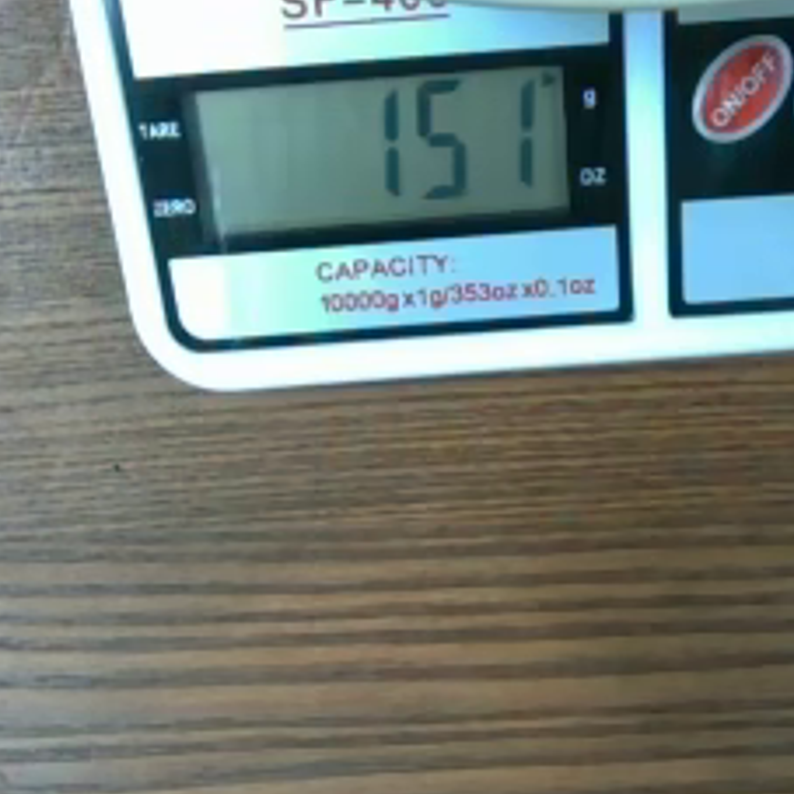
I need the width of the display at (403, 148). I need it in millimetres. ~19 mm
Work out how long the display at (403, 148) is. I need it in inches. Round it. ~2 in
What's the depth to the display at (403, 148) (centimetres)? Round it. ~16 cm
